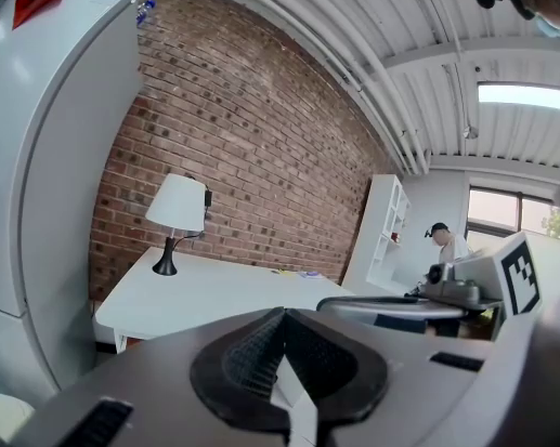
The table lamp @ (177, 212) has a depth from the camera of 48 centimetres.
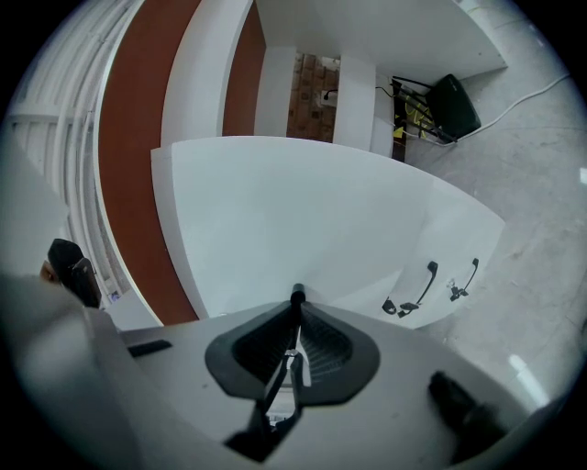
The point at (359, 130) has a depth from the camera of 43 centimetres.
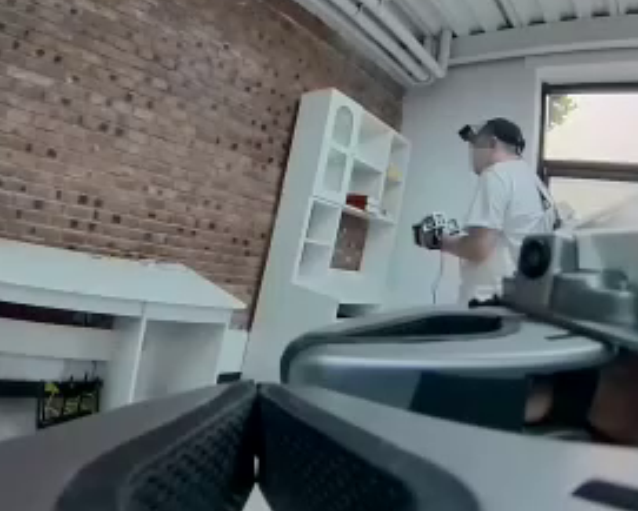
The point at (281, 168) has a depth from the camera of 222 centimetres.
